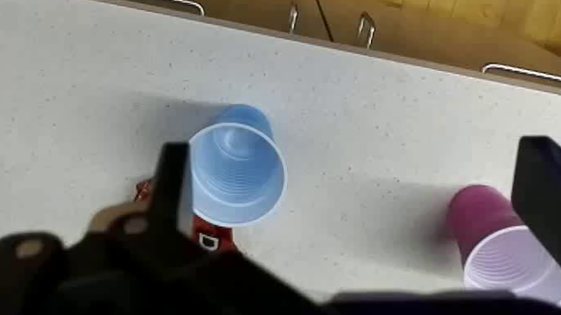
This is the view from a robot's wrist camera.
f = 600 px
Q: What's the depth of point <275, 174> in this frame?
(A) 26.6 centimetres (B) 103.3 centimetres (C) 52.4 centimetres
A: C
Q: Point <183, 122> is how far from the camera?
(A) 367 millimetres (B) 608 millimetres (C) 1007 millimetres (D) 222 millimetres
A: B
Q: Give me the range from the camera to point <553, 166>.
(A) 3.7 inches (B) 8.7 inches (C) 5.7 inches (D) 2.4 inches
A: C
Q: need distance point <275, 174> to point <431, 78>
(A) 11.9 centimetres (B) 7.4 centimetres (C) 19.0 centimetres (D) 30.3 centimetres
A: C
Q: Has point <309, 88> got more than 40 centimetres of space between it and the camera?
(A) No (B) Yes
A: B
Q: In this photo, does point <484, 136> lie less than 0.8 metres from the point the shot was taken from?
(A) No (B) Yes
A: B
